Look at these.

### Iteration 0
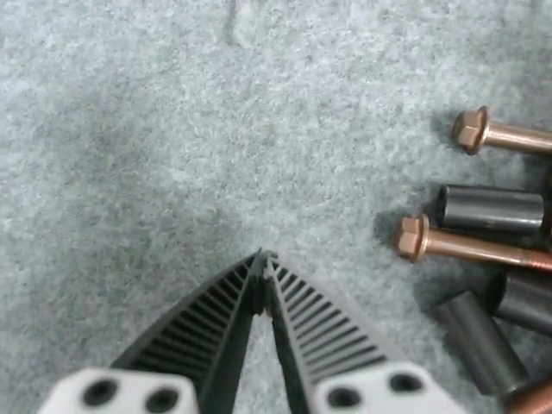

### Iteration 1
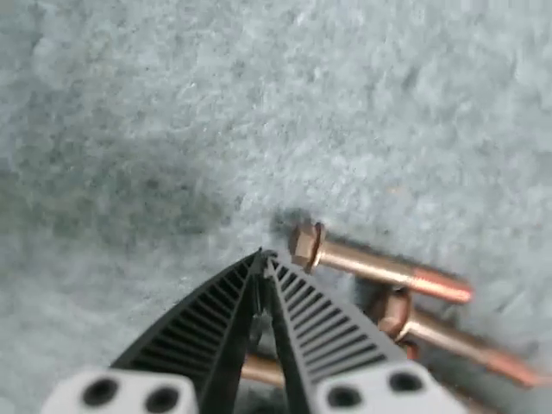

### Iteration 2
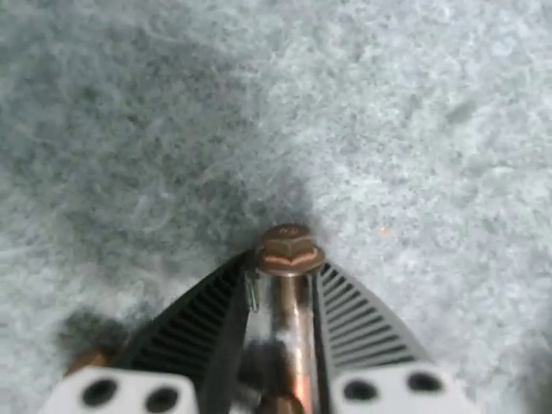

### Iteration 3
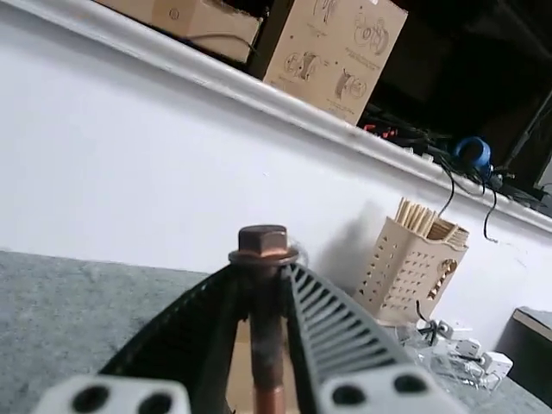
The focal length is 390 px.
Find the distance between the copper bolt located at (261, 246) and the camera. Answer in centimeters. approx. 11.5 cm
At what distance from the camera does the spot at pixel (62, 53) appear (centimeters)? approx. 38.0 cm
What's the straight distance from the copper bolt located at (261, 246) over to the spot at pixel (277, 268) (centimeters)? approx. 0.8 cm
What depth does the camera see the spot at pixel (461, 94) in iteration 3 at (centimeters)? approx. 87.5 cm
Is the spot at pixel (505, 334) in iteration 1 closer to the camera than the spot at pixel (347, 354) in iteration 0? no
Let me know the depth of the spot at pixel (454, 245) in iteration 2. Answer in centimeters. approx. 13.7 cm
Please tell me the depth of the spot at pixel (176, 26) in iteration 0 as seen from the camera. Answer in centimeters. approx. 22.2 cm
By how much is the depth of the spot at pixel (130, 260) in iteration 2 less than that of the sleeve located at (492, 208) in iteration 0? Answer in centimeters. 3.5 cm
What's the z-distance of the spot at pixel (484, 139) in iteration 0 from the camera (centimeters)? approx. 16.2 cm
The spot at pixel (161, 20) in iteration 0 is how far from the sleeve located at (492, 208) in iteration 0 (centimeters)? approx. 19.9 cm
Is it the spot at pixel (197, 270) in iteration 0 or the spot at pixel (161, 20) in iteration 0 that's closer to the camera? the spot at pixel (197, 270) in iteration 0
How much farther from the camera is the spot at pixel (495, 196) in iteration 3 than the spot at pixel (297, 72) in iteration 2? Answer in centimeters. 63.3 cm
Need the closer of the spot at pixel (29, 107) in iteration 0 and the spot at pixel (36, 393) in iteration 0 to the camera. the spot at pixel (36, 393) in iteration 0
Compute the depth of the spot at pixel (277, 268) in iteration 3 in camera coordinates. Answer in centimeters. approx. 11.6 cm
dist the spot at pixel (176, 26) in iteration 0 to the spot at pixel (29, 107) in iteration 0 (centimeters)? approx. 9.4 cm
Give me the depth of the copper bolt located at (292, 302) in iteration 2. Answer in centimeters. approx. 11.1 cm
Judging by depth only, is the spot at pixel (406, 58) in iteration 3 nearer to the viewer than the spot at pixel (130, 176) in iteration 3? no
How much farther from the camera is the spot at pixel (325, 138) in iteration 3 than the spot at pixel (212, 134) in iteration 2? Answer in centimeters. 44.8 cm
